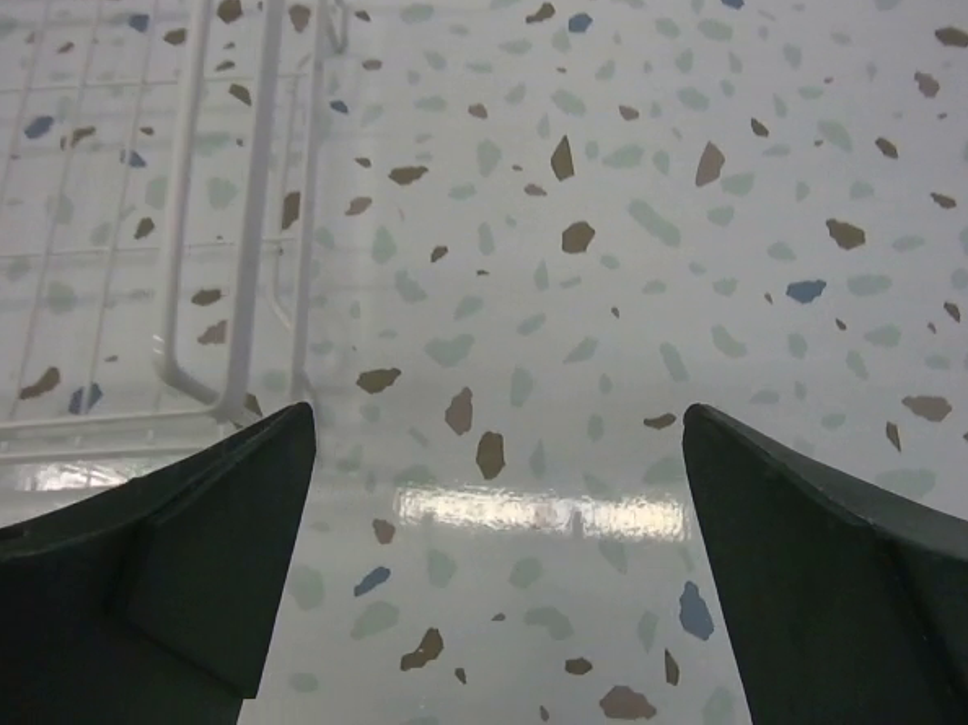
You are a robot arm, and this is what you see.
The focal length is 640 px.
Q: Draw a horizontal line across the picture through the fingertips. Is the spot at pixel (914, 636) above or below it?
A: The spot at pixel (914, 636) appears below the fingertips in the picture.
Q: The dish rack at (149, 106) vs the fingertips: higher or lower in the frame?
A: In the frame, the dish rack at (149, 106) appears higher than the fingertips.
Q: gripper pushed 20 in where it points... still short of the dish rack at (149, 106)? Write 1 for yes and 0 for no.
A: 0
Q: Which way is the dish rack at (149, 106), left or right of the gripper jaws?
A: I'd say left.
